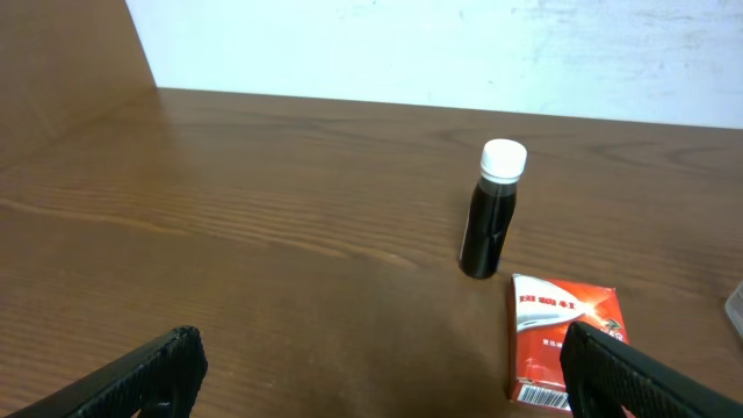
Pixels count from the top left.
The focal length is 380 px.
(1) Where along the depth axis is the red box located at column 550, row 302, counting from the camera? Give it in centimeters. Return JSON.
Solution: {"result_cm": 25.8}
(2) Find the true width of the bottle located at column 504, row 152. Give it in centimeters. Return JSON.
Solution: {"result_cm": 3.0}
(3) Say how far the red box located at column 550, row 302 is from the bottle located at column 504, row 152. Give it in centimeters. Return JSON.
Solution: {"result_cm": 10.8}
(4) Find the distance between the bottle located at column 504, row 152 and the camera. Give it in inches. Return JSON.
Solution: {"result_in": 10.0}
